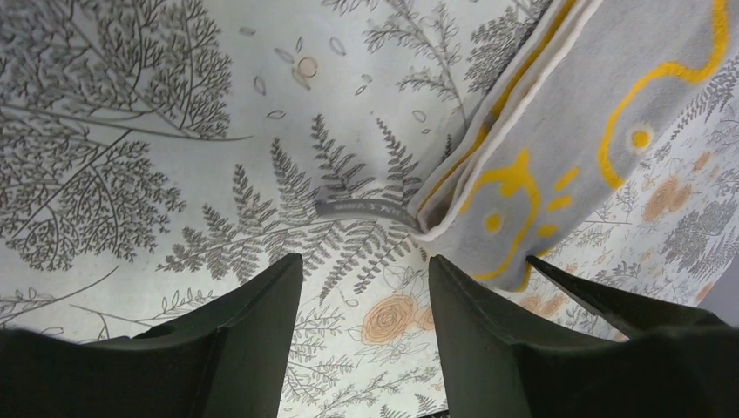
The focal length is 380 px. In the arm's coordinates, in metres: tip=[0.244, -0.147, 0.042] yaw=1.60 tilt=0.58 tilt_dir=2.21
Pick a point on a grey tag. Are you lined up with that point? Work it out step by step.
Grey tag: at (378, 208)
Spot straight below the gripper: (327, 216)
Offset right in the image ≈ 0.027 m
Offset up in the image ≈ -0.003 m
Image right, in the arm's axes = (cos(yaw), sin(yaw)) = (cos(1.60), sin(1.60)) = (-0.029, 1.000)
Image up, in the arm's axes = (-sin(yaw), cos(yaw)) = (-1.000, -0.029)
Move = offset right × image right + offset up × image up = 0.027 × (-0.029, 1.000) + (-0.003) × (-1.000, -0.029) = (0.002, 0.027) m
Goal = tip + move = (0.244, -0.147) + (0.002, 0.027) = (0.246, -0.120) m
Distance to move = √(0.002² + 0.027²) = 0.027 m
Lined up (within 0.02 m)? 0.027 ≥ 0.02, so no
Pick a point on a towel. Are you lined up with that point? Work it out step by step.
Towel: at (519, 186)
Spot straight below the gripper: (327, 216)
Offset right in the image ≈ 0.109 m
Offset up in the image ≈ -0.003 m
Image right, in the arm's axes = (cos(yaw), sin(yaw)) = (cos(1.60), sin(1.60)) = (-0.029, 1.000)
Image up, in the arm's axes = (-sin(yaw), cos(yaw)) = (-1.000, -0.029)
Move = offset right × image right + offset up × image up = 0.109 × (-0.029, 1.000) + (-0.003) × (-1.000, -0.029) = (0.000, 0.109) m
Goal = tip + move = (0.244, -0.147) + (0.000, 0.109) = (0.244, -0.038) m
Distance to move = √(0.000² + 0.109²) = 0.109 m
Lined up (within 0.02 m)? 0.109 ≥ 0.02, so no
